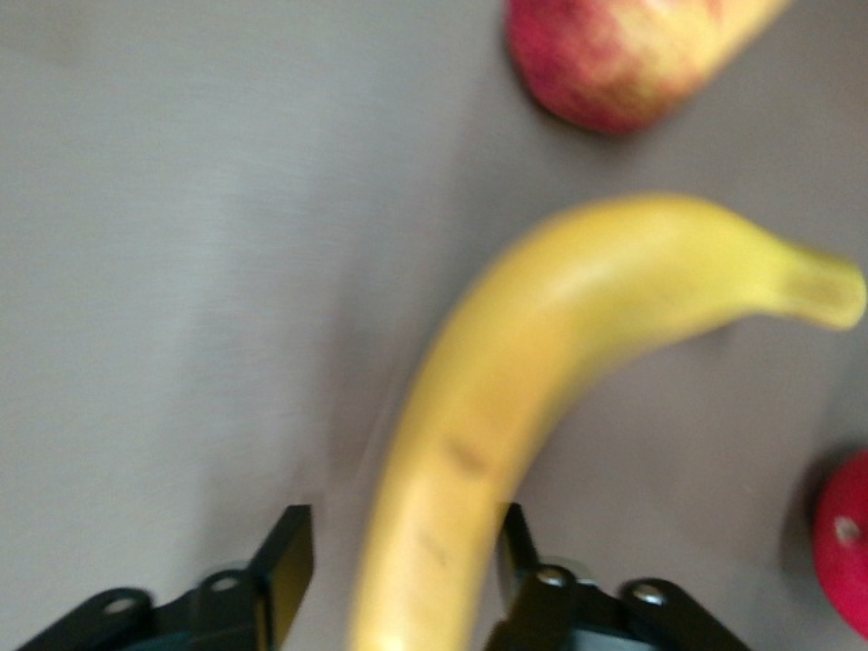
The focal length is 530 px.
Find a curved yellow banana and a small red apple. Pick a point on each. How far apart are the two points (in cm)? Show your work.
Curved yellow banana: at (616, 278), depth ≈ 11.5 cm
Small red apple: at (842, 507), depth ≈ 18.4 cm
Offset across the image ≈ 12.7 cm
Depth offset = 18.4 − 11.5 = 6.9 cm
Distance = √(offset across the image² + depth offset²) = √(12.7² + 6.9²) = 14.5 cm
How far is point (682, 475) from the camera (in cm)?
19.2
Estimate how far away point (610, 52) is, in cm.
12.9
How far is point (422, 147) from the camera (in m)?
0.17
